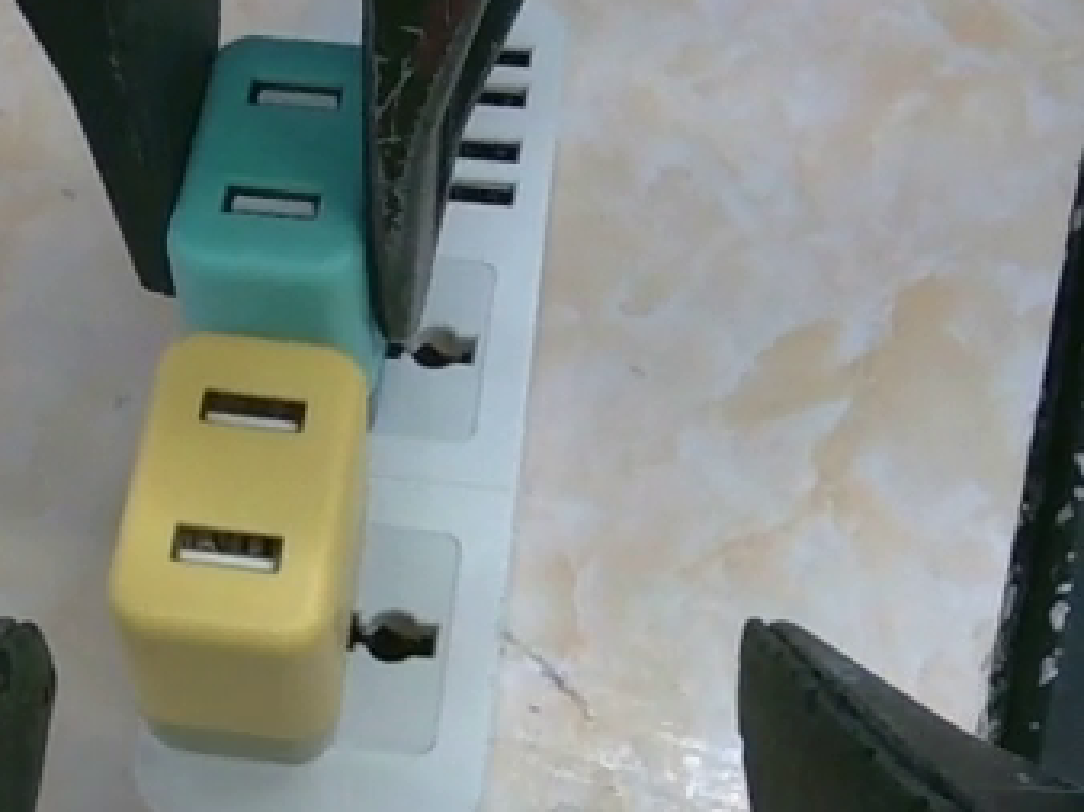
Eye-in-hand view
Q: Which half of the picture (right or left) would you mask so that the adjacent teal plug seen at (267, 229) stays visible?
A: right
Q: Suppose two grippers wait at opposite side edges of the image. Which one, left or right, has the longer reach to the mustard-yellow USB plug seen at (248, 479)?
A: right
